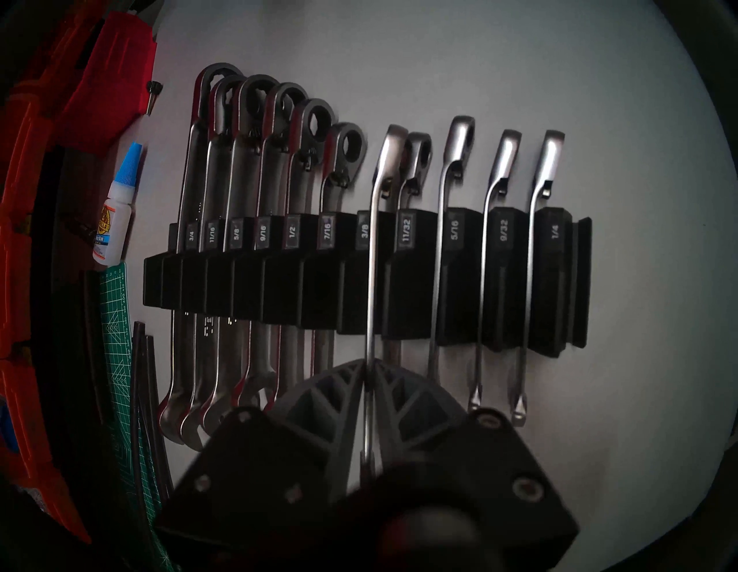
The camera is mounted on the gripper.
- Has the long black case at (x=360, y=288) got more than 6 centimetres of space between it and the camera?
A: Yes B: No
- A
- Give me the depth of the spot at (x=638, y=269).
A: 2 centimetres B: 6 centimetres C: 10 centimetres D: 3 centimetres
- C
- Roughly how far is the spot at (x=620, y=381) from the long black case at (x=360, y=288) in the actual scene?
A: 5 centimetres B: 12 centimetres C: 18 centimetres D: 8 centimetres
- B
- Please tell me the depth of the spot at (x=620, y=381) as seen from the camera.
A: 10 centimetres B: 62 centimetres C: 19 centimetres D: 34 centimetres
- A
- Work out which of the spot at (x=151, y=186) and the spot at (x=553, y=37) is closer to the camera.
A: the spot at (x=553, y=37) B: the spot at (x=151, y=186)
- A
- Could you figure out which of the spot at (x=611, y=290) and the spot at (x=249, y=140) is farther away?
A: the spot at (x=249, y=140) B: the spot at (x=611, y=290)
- A
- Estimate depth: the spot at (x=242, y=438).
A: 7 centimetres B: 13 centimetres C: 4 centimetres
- A
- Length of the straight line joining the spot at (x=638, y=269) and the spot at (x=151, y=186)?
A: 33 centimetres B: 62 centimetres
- A
